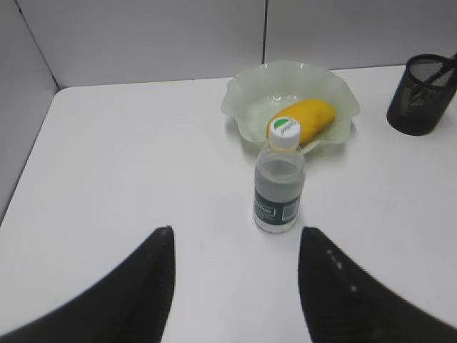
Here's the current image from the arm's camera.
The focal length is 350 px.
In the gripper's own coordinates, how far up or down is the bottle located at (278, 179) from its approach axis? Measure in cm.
8.0 centimetres down

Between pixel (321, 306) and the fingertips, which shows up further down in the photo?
pixel (321, 306)

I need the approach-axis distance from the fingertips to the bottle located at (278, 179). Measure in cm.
approx. 24.5 centimetres

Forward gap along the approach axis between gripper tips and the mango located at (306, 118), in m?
approx. 0.420 metres

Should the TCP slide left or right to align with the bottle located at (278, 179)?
right

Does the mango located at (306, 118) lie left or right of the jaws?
right

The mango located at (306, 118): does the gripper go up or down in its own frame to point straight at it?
down

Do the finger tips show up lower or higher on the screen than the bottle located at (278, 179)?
lower

